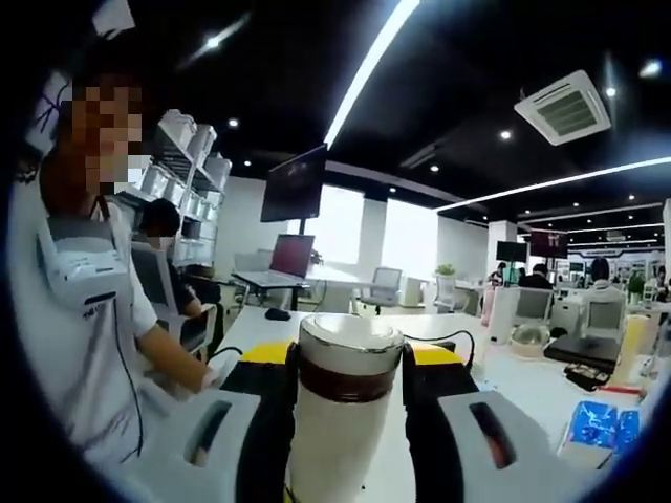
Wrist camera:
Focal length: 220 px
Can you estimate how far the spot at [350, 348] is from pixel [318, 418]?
Somewhere around 5 centimetres.

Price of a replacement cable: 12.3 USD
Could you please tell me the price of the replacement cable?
The replacement cable costs 12.3 USD.

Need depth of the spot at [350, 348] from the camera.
The spot at [350, 348] sits about 9 centimetres away.

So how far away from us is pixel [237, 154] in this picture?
I'd say 378 centimetres.

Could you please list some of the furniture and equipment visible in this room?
Desks, chairs, shelves, screens, ceiling lights

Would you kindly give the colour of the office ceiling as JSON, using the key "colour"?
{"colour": "black"}

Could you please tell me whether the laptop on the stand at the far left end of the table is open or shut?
The laptop on the stand is open.

